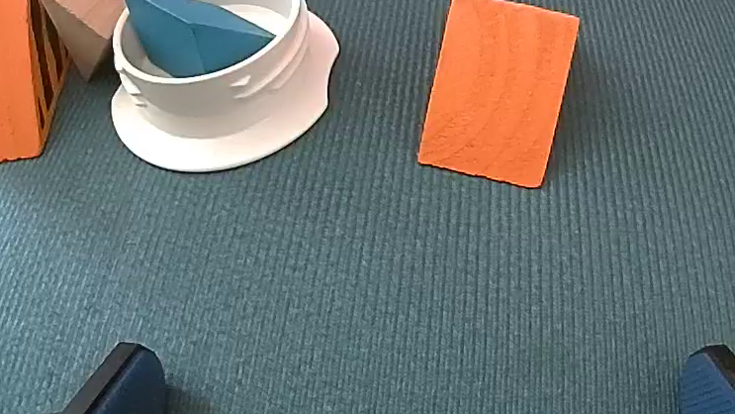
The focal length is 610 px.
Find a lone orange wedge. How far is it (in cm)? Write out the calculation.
Location: (499, 89)
Edges: (478, 176), (518, 3)
Apparent size = √((518 - 478)² + (176 - 3)²) = 178 px
Real size ≈ 4.1 cm
Distance from the camera = focal length × real size / apparent size = 610 × 4.1 / 178 = 14.1 cm
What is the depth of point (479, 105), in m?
0.14
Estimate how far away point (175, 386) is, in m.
0.11
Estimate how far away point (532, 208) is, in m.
0.14
